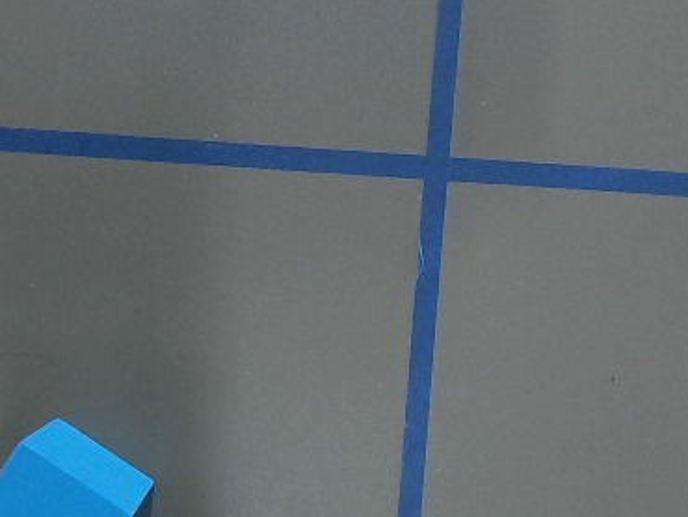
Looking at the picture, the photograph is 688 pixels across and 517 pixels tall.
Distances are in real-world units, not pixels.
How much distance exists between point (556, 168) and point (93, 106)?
0.20m

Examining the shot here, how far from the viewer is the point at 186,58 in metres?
0.37

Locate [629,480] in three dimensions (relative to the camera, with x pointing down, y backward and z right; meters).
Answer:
(0.098, -0.380, 0.125)

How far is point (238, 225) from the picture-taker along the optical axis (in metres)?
0.37

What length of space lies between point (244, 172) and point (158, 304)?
0.07 m

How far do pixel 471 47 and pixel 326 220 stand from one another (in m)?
0.10

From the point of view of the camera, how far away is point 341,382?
0.37 meters

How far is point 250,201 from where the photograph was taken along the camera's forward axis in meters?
0.37

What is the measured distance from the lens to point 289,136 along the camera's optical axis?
14.59 inches

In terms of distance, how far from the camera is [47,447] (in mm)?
322

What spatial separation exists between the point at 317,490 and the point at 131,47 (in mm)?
207

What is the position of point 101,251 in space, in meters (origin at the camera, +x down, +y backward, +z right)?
(-0.003, -0.366, -0.105)

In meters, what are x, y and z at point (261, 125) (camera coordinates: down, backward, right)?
(-0.057, -0.370, -0.036)

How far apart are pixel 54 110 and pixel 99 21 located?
42mm

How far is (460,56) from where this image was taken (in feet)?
1.23

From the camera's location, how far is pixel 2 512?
30.8 cm

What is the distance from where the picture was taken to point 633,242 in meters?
0.38

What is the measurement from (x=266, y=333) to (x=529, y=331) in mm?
114
